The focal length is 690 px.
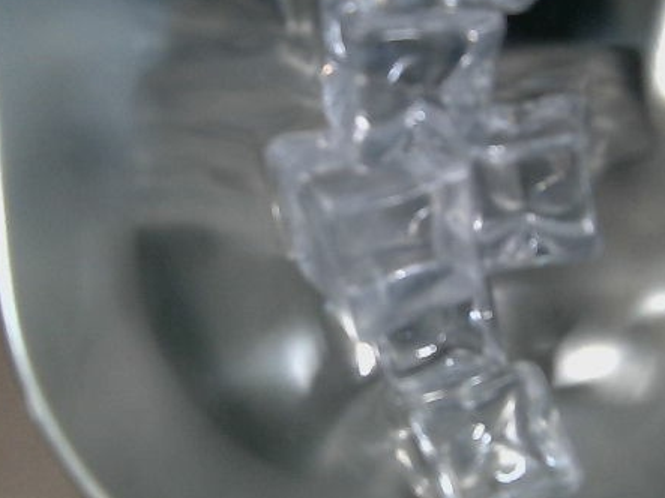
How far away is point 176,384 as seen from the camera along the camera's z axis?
189 millimetres

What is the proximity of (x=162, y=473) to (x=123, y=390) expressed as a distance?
0.02 metres

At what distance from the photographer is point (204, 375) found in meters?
0.20

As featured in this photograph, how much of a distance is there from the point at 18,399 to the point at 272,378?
0.618 ft

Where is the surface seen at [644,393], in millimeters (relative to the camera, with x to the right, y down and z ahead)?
(98, 45, 209)

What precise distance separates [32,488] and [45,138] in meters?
0.23

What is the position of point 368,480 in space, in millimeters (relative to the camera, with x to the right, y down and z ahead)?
(10, 67, 198)

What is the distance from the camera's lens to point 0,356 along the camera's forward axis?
0.34 m

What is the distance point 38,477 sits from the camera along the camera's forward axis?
1.134ft

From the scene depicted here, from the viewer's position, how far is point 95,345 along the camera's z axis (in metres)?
0.18

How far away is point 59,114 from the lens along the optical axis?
17.9cm

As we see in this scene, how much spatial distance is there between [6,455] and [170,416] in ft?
0.67

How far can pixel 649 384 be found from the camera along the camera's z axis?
210 mm

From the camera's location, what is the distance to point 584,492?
0.634 feet

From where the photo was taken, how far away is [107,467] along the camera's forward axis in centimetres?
16.2

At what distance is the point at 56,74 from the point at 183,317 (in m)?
0.07

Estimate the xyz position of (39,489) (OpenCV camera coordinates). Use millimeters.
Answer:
(-142, 117, 347)
